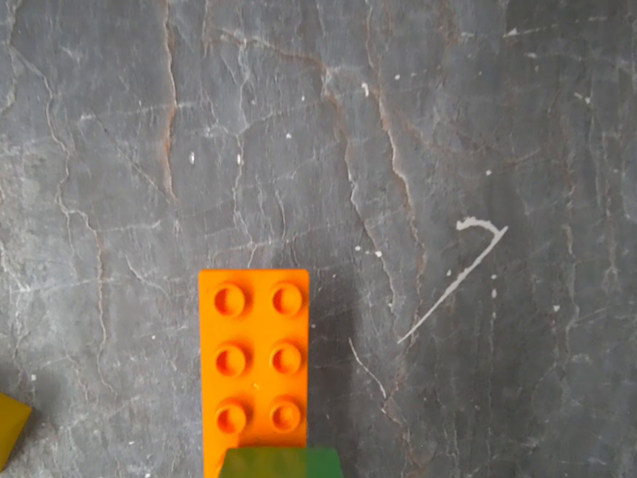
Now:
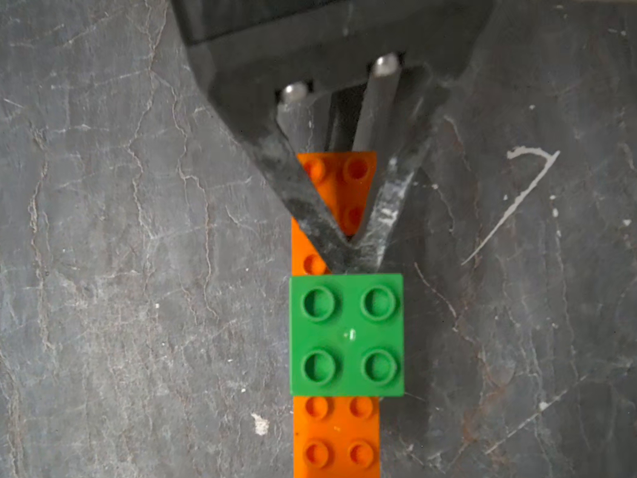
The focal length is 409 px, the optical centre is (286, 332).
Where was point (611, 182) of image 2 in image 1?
[549, 266]
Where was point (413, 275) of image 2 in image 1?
[346, 351]
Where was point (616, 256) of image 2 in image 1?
[541, 342]
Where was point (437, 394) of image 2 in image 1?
[360, 475]
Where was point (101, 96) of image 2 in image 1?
out of view
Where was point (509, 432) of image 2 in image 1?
out of view
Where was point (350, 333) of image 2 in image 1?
moved
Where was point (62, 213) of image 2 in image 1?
out of view
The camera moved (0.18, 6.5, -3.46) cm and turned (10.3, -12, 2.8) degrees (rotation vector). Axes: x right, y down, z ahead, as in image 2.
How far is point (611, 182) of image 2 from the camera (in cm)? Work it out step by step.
Same point in image 1: (549, 266)
Lens distortion: small, but non-square pixels can throw off triangulation
Estimated depth ≈ 20.1 cm
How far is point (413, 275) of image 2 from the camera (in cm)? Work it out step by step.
Same point in image 1: (346, 351)
Lens distortion: small
Without the rotation = (346, 351) rotated by (-10.3, 12, -2.8) degrees = (443, 424)
Shift in y = 424 − 275 = 149 px
Pixels from centre = 424 − 332 = 92 px
Depth = (focal length × move down − pixels from centre × move ahead) / shift = (409 × 6.5 − 92 × (-3.46)) / 149 = (2658.5 − (-318.32)) / 149 = 2976.82 / 149 = 20.0 cm
